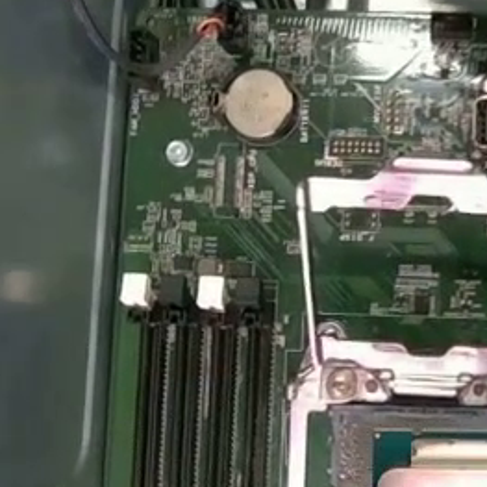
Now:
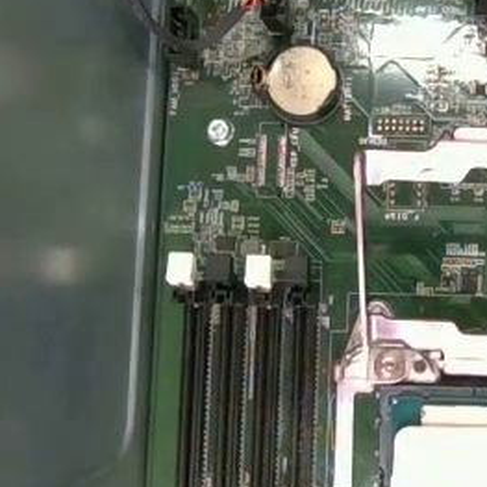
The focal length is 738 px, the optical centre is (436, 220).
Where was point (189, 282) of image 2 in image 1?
[143, 303]
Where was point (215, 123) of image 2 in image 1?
[174, 144]
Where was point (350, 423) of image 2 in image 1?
[303, 440]
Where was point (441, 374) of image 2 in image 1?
[392, 394]
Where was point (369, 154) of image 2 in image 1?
[313, 182]
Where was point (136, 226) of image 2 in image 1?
[94, 246]
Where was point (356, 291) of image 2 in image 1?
[306, 313]
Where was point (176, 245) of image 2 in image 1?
[133, 265]
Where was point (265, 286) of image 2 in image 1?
[218, 307]
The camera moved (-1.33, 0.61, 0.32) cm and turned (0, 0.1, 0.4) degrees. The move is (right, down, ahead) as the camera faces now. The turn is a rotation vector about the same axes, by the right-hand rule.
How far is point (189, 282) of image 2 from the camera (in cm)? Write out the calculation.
Match in image 1: (143, 303)
Lens distortion: small
Corrected for the turn = (143, 303) rotated by (0, -0.1, -0.4) degrees = (142, 305)
Disparity in x = 142 − 189 = -47 px
Pixels from centre = 142 − 436 = -294 px
Depth = (focal length × move right − pixels from centre × move ahead) / disparity = (738 × (-1.33) − (-294) × 0.32) / (-47) = (-981.54 − (-94.08)) / (-47) = -887.46 / (-47) = 18.9 cm
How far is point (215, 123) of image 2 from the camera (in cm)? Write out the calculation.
Match in image 1: (174, 144)
Lens distortion: small
Corrected for the turn = (174, 144) rotated by (0, -0.1, -0.4) degrees = (172, 146)
Disparity in x = 172 − 215 = -43 px
Pixels from centre = 172 − 436 = -264 px
Depth = (focal length × move right − pixels from centre × move ahead) / disparity = (738 × (-1.33) − (-264) × 0.32) / (-43) = (-981.54 − (-84.48)) / (-43) = -897.06 / (-43) = 20.9 cm
